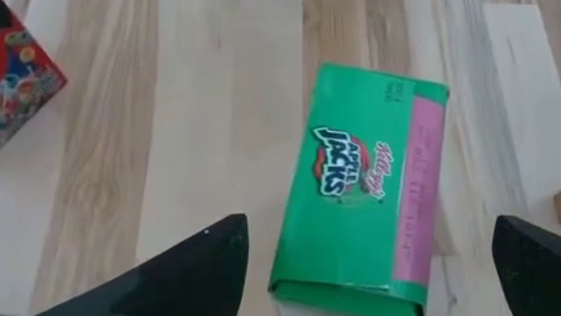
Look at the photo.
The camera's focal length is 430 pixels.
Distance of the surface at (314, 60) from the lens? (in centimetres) 29.9
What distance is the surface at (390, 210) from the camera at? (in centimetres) 13.1
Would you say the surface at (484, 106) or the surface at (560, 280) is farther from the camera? surface at (484, 106)
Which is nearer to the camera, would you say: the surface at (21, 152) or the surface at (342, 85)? surface at (342, 85)
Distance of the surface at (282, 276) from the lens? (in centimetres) 12.5
